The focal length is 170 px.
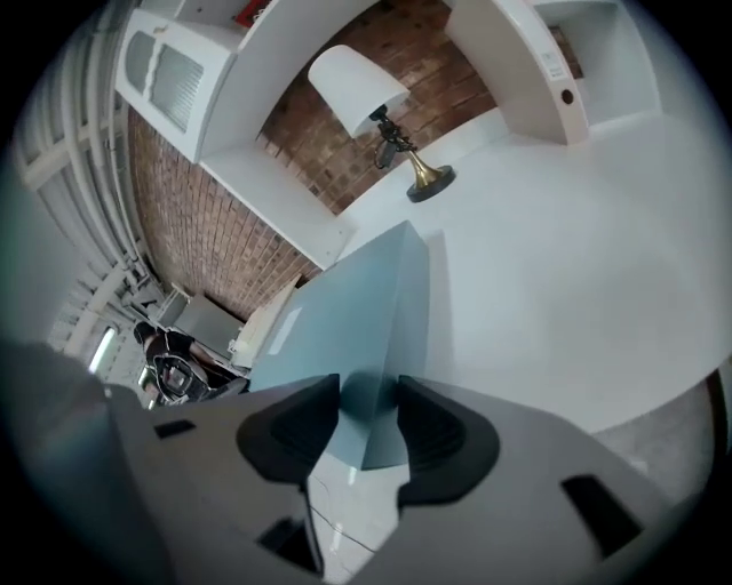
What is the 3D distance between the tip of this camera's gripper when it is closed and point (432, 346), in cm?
8.6

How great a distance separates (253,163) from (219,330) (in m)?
2.232

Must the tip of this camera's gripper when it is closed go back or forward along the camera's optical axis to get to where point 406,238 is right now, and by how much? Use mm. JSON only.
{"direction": "forward", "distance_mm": 55}

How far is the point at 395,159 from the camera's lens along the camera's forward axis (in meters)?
0.494

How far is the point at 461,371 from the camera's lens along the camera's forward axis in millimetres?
128

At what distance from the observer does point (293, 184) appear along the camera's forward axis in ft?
1.677

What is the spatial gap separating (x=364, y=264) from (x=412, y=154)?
33.8 cm

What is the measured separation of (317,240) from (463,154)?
1.651ft

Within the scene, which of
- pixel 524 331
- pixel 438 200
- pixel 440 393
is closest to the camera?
pixel 440 393

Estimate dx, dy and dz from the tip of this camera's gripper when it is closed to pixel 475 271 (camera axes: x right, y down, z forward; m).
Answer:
(0.124, -0.075, 0.068)

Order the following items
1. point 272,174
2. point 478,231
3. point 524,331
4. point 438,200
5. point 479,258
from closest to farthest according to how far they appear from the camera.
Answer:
point 524,331, point 479,258, point 478,231, point 438,200, point 272,174

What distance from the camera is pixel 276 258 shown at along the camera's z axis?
100.1 cm

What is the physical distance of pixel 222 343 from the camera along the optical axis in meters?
1.733

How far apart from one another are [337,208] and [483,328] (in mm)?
700

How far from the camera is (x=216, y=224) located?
2.814ft

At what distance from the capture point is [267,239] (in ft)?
2.913

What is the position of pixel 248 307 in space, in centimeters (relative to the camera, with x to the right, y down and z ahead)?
(-135.8, 18.8, 171.0)

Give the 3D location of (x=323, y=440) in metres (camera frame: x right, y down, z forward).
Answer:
(-0.026, 0.082, 0.076)

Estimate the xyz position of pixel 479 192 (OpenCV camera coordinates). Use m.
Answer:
(0.190, -0.171, 0.246)

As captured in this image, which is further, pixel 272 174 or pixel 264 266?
pixel 264 266

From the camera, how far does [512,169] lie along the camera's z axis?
0.215m

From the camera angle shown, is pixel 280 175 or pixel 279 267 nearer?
pixel 280 175

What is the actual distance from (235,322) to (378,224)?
2.389 meters

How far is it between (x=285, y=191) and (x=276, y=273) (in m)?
0.773

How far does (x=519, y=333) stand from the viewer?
0.111m

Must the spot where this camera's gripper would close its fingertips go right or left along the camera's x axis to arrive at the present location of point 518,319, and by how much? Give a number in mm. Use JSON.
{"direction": "right", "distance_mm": 130}

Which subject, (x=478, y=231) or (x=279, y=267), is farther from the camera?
(x=279, y=267)
